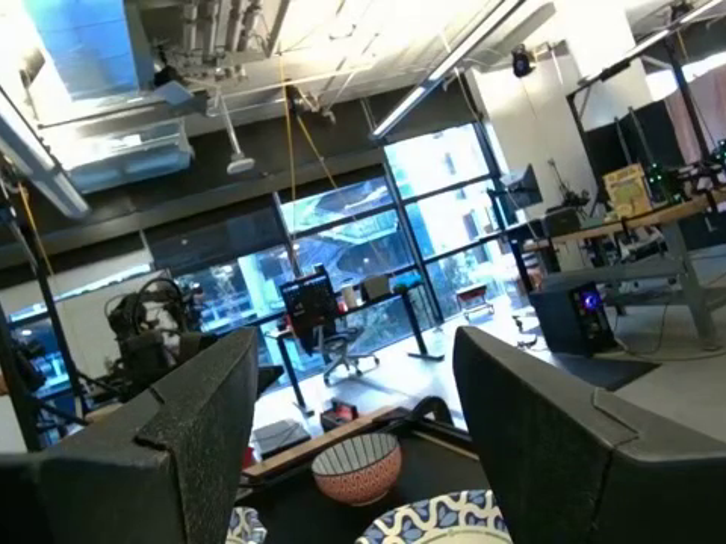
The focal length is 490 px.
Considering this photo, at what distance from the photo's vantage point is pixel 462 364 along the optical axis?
107 mm

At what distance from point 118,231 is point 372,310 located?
2.331 metres

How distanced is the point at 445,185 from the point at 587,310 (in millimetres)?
2293

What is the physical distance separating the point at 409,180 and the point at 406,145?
14.05 inches

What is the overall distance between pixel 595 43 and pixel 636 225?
2220mm

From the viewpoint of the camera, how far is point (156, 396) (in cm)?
7.1

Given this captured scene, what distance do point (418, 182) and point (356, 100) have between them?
1021mm

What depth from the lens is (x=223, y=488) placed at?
0.074m

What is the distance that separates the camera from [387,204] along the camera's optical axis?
15.904ft

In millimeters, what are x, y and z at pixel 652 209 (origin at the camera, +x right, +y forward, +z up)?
(1463, 2616, 319)

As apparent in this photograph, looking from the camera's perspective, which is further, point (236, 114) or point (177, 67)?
point (236, 114)

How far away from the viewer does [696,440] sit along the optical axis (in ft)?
0.218

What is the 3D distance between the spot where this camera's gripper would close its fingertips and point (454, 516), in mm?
425

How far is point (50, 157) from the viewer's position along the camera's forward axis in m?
3.011

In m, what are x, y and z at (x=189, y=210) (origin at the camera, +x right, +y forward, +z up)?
(-1.563, 4.334, 0.553)

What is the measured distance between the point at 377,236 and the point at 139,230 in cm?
217.8

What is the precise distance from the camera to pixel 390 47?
13.223 ft

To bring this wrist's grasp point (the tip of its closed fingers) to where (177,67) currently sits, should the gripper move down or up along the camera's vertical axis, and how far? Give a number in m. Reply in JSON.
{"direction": "up", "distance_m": 1.404}

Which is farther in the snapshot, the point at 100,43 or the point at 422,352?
the point at 422,352

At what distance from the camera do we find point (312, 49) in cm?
368.2

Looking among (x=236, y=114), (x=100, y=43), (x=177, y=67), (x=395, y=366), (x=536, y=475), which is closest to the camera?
(x=536, y=475)

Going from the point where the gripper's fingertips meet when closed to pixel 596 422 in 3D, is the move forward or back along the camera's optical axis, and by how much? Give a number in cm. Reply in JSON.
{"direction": "back", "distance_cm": 4.0}

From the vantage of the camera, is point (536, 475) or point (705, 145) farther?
point (705, 145)

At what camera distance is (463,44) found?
13.527 feet

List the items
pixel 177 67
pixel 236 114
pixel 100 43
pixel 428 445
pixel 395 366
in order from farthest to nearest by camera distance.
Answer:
pixel 236 114 → pixel 395 366 → pixel 177 67 → pixel 100 43 → pixel 428 445

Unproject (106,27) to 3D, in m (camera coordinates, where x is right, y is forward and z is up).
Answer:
(-1.260, 2.308, 1.203)

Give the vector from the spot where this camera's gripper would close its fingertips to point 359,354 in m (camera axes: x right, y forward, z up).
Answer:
(-0.042, 4.192, -0.696)
